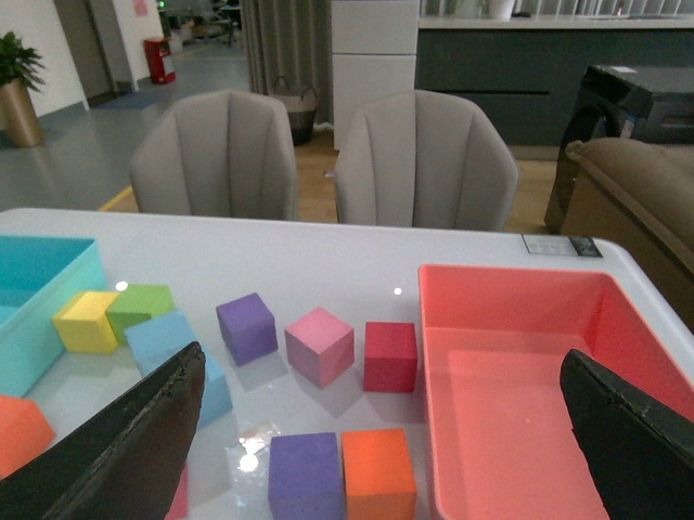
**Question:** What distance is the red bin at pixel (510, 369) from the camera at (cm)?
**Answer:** The depth is 54.7 cm.

